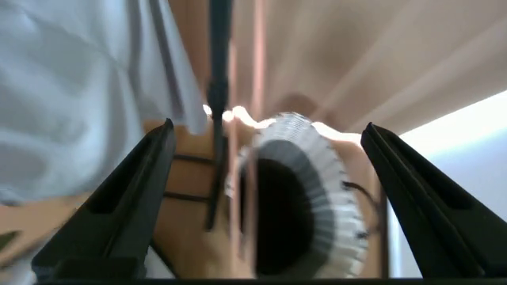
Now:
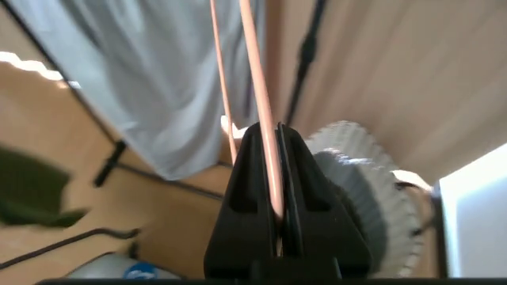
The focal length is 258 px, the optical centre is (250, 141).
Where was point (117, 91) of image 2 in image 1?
out of view
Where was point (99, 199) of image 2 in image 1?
[27, 217]
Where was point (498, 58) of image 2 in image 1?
[459, 43]
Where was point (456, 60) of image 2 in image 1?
[416, 44]
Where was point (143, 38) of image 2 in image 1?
out of view
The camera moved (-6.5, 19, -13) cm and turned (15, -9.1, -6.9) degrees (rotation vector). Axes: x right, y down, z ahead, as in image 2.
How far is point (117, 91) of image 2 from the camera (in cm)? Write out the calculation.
In image 1: out of view, so can't triangulate
Depth by eye ~ 40.8 cm
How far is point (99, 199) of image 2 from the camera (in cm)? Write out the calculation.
In image 1: (27, 217)
Lens distortion: small
With the camera's turn undone = (27, 217) rotated by (-15, 9.1, 6.9) degrees = (62, 258)
Disparity in y = 258 - 199 = 59 px
Pixels from centre = 258 - 141 = 117 px
Depth = (focal length * move down - pixels from centre * move ahead) / disparity = (258 * 19 - 117 * (-13)) / 59 = (4902 - (-1521)) / 59 = 6423 / 59 = 108.9 cm
